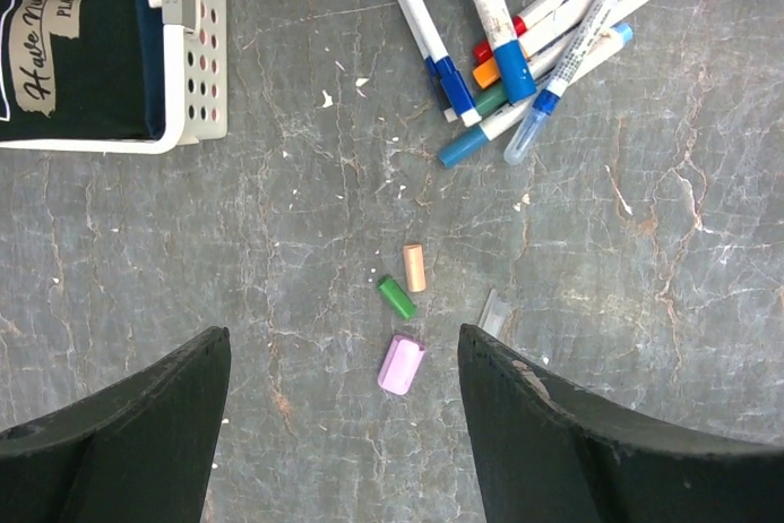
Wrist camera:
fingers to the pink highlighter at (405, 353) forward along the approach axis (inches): 3.5
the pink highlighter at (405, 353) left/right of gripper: right
